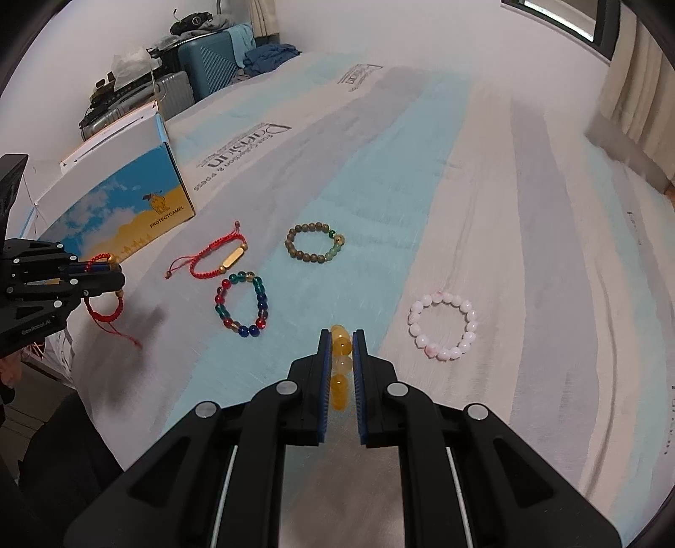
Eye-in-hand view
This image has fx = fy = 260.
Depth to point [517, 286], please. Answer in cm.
26
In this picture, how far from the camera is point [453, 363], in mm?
209
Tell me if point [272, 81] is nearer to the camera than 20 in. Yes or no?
No.
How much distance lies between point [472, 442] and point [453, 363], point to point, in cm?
17
